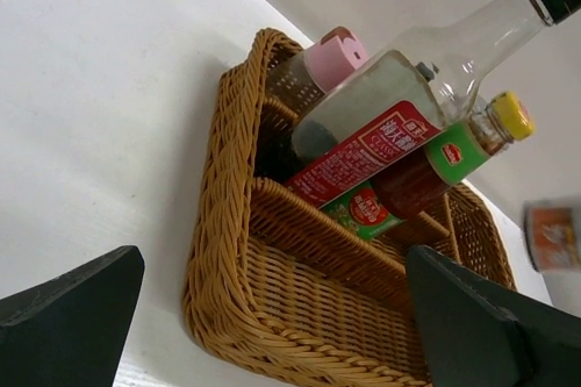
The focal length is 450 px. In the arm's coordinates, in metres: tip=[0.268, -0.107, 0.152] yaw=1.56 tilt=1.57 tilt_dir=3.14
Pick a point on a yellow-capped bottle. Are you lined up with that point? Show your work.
Yellow-capped bottle: at (435, 171)
Where the gripper would land if lowered straight down: (89, 369)
Offset right in the picture: about 0.142 m
Offset up in the picture: about 0.133 m
Picture right, in the arm's axes = (cos(yaw), sin(yaw)) = (cos(1.56), sin(1.56)) = (0.011, 1.000)
Picture up, in the arm's axes = (-sin(yaw), cos(yaw)) = (-1.000, 0.011)
Move = offset right * picture right + offset up * picture up = 0.142 * (0.011, 1.000) + 0.133 * (-1.000, 0.011) = (-0.131, 0.143) m
New position = tip + move = (0.268, -0.107) + (-0.131, 0.143) = (0.137, 0.036) m
Length of the move = sqrt((-0.131)^2 + 0.143^2) = 0.194 m
Lined up (within 0.02 m)? 0.194 >= 0.02, so no
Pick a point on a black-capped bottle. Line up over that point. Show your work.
Black-capped bottle: at (423, 95)
Where the gripper would land if lowered straight down: (89, 369)
Offset right in the picture: about 0.083 m
Offset up in the picture: about 0.132 m
Picture right, in the arm's axes = (cos(yaw), sin(yaw)) = (cos(1.56), sin(1.56)) = (0.011, 1.000)
Picture up, in the arm's axes = (-sin(yaw), cos(yaw)) = (-1.000, 0.011)
Move = offset right * picture right + offset up * picture up = 0.083 * (0.011, 1.000) + 0.132 * (-1.000, 0.011) = (-0.131, 0.084) m
New position = tip + move = (0.268, -0.107) + (-0.131, 0.084) = (0.137, -0.023) m
Length of the move = sqrt((-0.131)^2 + 0.084^2) = 0.156 m
Lined up before the move (within 0.02 m)? 0.156 >= 0.02, so no
